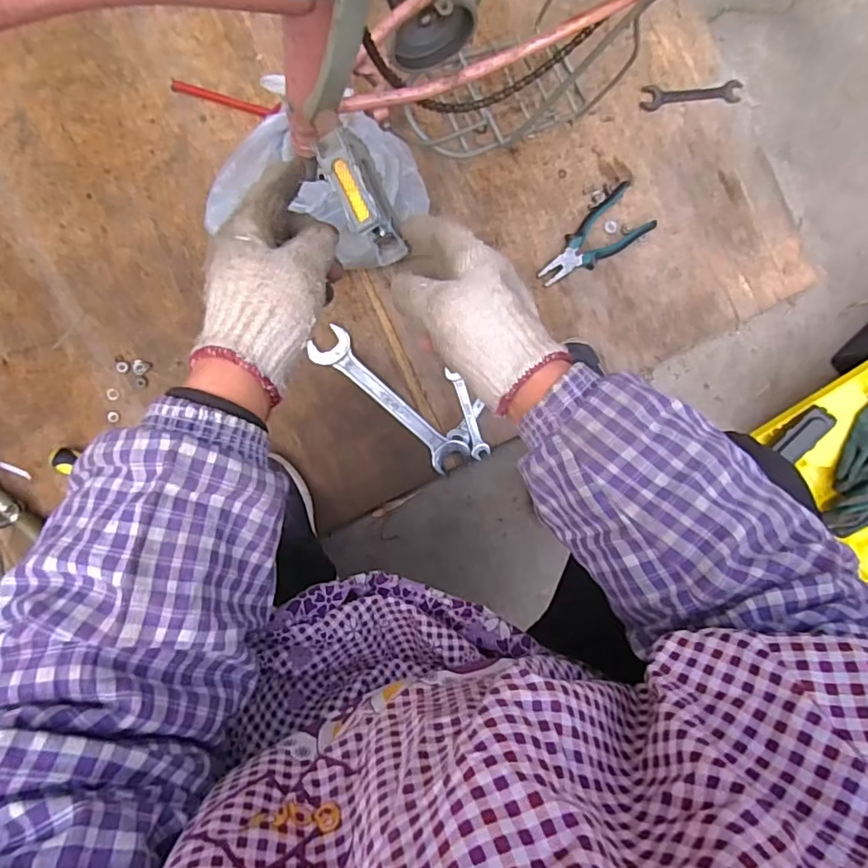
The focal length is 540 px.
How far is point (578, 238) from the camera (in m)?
0.815
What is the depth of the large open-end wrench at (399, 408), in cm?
79.8
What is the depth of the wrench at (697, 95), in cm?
85.2
